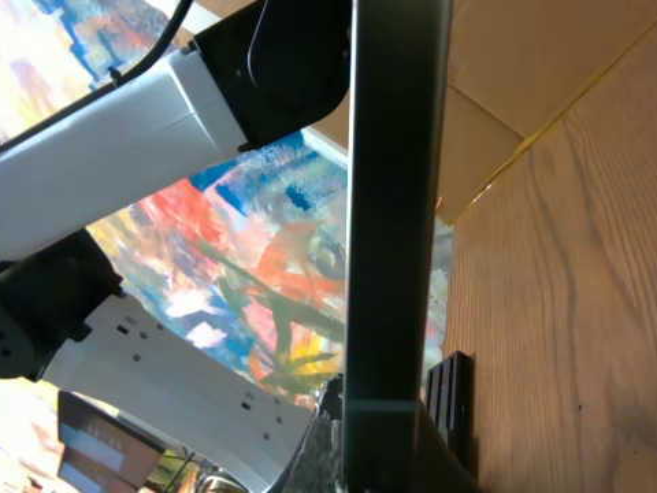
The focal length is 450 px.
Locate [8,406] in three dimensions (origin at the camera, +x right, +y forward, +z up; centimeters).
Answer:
(-149.9, 217.3, -75.1)

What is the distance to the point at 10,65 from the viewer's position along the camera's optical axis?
915mm

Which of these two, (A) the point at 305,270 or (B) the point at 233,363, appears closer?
(A) the point at 305,270

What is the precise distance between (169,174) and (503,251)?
1.635ft

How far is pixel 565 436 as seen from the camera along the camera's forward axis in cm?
34.4

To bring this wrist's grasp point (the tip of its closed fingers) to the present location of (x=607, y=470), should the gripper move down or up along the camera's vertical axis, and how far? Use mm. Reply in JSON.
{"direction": "down", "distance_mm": 122}

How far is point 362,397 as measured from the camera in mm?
54

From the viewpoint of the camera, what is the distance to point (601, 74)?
2.046 ft

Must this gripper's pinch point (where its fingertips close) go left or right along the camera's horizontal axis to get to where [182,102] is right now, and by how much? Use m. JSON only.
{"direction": "left", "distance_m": 0.073}

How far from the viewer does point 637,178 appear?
0.43 metres

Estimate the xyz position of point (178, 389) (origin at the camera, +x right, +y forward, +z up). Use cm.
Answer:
(-10.6, 32.1, -10.1)

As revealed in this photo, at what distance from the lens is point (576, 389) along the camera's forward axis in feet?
1.18

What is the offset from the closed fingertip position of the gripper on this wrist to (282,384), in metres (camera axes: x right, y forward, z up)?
(-0.147, 1.320, -0.400)

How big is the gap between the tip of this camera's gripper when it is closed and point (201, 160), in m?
0.17

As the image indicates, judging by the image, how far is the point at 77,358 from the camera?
0.30 metres

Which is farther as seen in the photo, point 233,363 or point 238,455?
point 233,363

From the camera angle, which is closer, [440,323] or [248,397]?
[248,397]

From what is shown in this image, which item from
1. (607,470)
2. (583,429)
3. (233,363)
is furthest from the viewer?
(233,363)

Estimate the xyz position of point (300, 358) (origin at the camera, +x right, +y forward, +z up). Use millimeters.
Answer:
(-79, 1306, -326)

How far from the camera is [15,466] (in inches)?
104.19

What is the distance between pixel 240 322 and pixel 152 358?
3.192ft

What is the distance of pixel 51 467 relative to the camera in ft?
8.24

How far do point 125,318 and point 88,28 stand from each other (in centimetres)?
73.1

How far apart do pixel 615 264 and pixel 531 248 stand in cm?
15.0

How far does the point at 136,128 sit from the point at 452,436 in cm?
40.3

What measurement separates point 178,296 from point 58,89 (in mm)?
590

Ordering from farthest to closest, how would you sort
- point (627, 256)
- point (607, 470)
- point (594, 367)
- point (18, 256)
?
point (627, 256) → point (594, 367) → point (607, 470) → point (18, 256)
